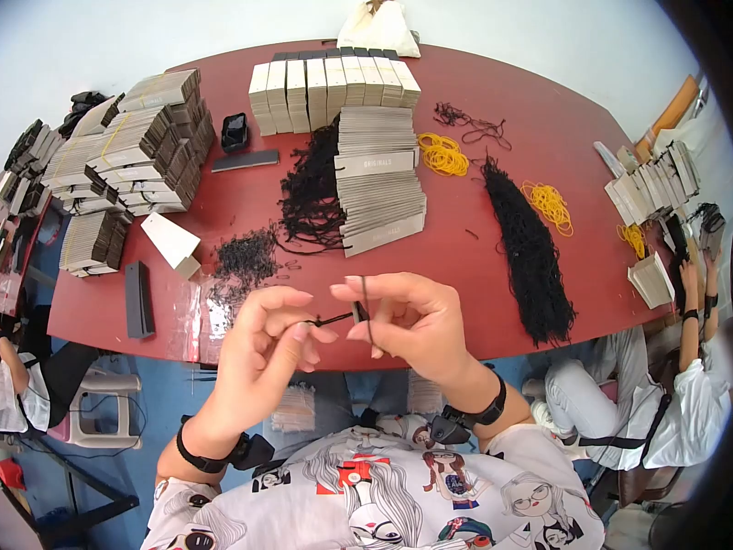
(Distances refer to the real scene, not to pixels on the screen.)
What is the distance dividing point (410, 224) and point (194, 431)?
1.246 ft

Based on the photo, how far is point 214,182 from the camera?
17.07 inches

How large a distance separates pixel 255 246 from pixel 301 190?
120 millimetres

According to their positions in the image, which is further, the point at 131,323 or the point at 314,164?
the point at 314,164

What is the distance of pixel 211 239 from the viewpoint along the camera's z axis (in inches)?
15.50

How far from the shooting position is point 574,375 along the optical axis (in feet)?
2.047

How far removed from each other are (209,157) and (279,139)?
0.146 meters

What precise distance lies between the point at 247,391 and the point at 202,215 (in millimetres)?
351

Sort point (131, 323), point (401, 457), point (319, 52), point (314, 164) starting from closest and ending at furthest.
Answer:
1. point (401, 457)
2. point (131, 323)
3. point (314, 164)
4. point (319, 52)

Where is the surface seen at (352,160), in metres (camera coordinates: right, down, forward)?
(-0.017, -0.174, 0.404)

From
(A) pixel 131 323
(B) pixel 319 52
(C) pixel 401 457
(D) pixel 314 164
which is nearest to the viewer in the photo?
(C) pixel 401 457

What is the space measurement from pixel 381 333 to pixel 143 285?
0.382 meters

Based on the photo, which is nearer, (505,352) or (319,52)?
(505,352)

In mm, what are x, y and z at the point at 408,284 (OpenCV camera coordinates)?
(30, 7, 201)

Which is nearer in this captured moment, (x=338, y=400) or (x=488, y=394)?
(x=488, y=394)

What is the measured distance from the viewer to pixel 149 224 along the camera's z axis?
34.2 centimetres

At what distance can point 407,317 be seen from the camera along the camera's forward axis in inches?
9.58

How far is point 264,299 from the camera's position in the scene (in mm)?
190

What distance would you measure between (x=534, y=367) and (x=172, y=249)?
1.482 meters

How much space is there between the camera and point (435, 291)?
0.205m

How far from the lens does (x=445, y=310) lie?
20.7cm

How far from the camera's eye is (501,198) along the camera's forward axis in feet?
1.471

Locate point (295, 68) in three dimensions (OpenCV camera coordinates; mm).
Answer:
(-120, -400, 425)
